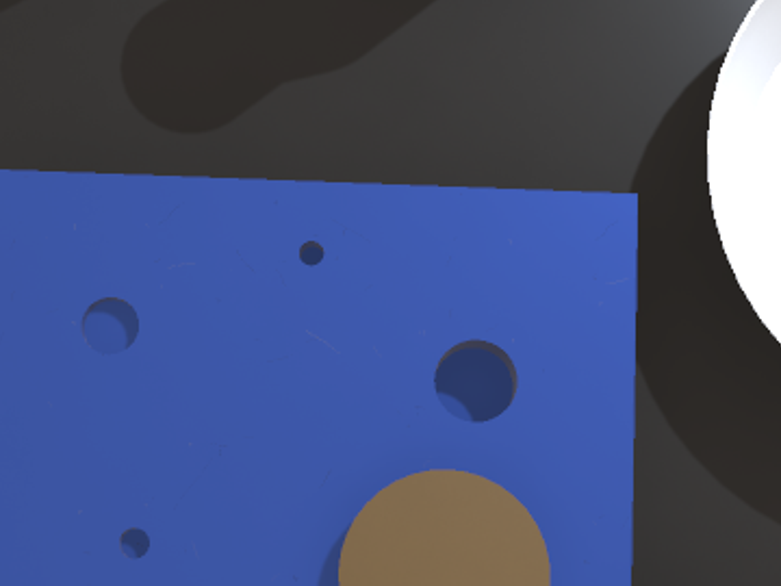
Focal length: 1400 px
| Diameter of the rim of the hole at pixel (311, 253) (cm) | 0.6 |
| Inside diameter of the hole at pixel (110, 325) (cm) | 1.4 |
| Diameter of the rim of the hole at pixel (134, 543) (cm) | 0.7 |
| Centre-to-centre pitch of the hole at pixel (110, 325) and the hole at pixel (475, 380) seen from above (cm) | 9.1 |
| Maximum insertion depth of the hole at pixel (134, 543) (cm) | 0.4 |
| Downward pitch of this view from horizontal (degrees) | 79 |
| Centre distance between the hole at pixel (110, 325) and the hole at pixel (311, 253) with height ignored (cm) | 5.3 |
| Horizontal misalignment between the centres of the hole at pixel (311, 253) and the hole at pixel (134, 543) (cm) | 8.3 |
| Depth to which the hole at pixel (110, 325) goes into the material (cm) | 0.4 |
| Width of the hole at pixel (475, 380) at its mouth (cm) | 2.0 |
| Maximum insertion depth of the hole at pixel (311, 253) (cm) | 0.6 |
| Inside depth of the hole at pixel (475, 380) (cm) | 1.2 |
